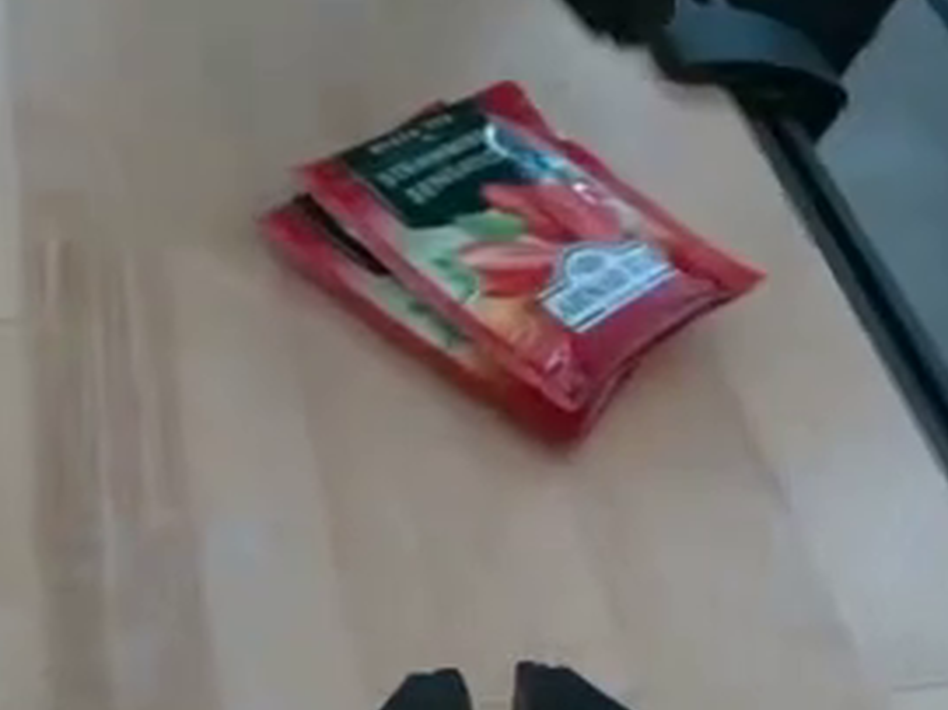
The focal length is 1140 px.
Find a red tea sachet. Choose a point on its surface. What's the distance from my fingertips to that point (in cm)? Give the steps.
Where the fingertips would meet: at (482, 696), depth: about 11.0 cm
Red tea sachet: at (494, 218), depth: about 22.9 cm
Forward = object depth - fingertip depth = 22.9 - 11.0 = 11.9 cm
Right of the fingertips: about 1.4 cm
Down from the fingertips: about -7.6 cm
Total distance = sqrt(forward^2 + right^2 + down^2) = sqrt(11.9^2 + 1.4^2 + (-7.6)^2) = 14.2 cm
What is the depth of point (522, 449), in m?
0.21
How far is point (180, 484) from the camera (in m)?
0.19
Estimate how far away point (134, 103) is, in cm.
24.0
